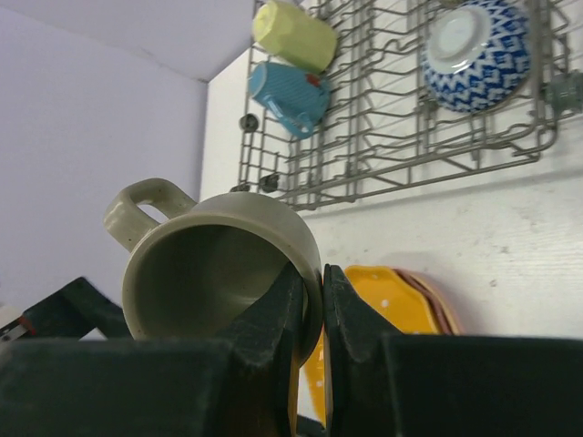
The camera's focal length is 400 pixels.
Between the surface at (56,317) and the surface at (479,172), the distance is 43.3 centimeters.
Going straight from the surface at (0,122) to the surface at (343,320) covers 90.1 centimeters.
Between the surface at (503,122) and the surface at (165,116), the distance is 78.9 centimeters.
